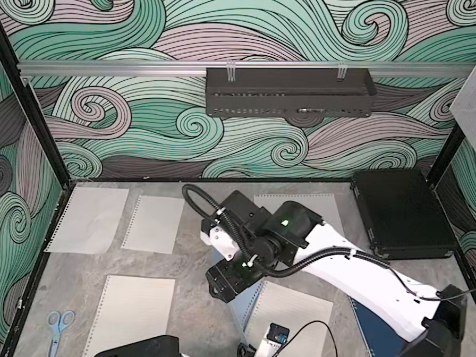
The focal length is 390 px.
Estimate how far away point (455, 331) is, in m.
0.52
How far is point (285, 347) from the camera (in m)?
0.70
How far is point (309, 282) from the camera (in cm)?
99.2
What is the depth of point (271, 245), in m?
0.52
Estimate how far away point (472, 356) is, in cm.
87.6
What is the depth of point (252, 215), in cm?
58.9
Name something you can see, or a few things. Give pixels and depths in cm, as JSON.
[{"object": "torn lined paper page", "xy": [90, 221], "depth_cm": 112.8}]
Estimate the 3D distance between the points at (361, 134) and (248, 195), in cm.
38.3
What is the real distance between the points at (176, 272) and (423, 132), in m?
0.83
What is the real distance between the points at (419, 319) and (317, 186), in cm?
78.4
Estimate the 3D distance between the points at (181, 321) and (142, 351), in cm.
47.5
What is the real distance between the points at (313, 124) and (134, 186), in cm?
58.4
